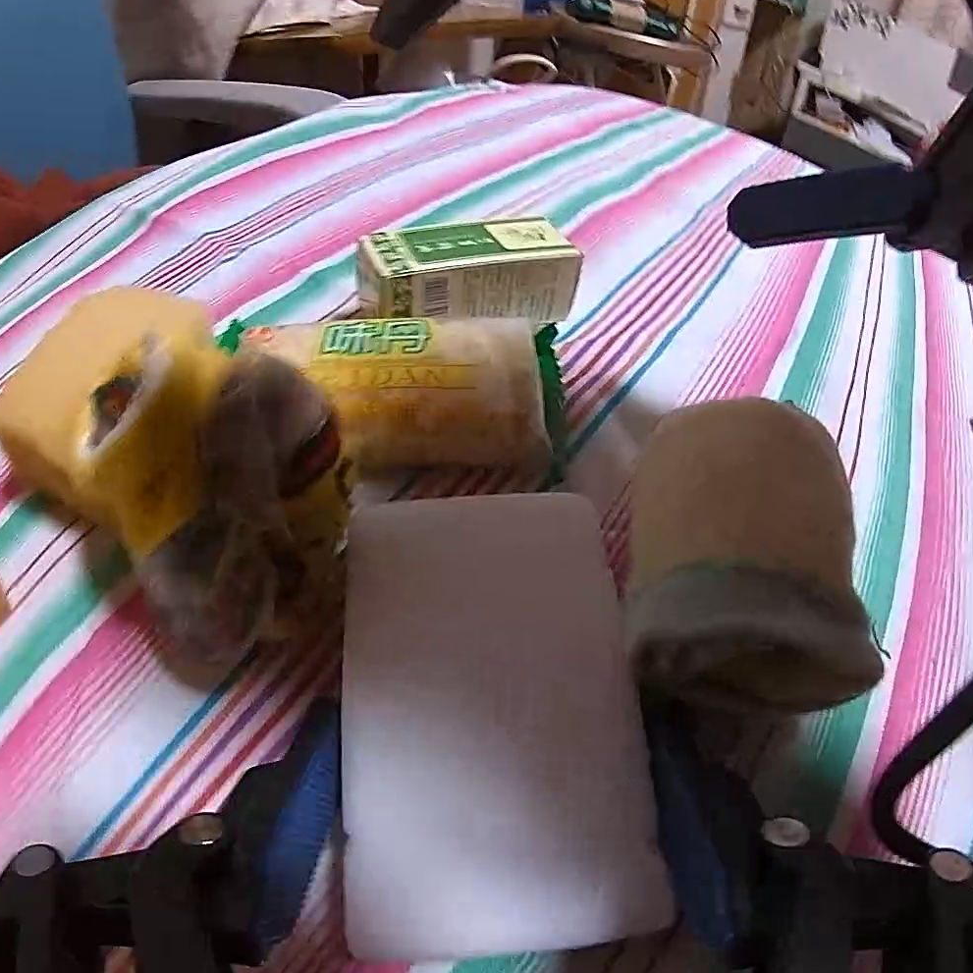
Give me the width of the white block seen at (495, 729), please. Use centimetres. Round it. I'd estimate 6 cm.
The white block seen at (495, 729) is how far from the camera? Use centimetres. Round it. I'd estimate 11 cm.
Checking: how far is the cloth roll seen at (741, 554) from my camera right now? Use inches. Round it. Depth: 4 in.
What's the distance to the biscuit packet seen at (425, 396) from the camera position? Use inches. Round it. It's roughly 6 in from the lens.
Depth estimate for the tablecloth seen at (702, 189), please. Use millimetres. The camera is 317 mm from the tablecloth seen at (702, 189).
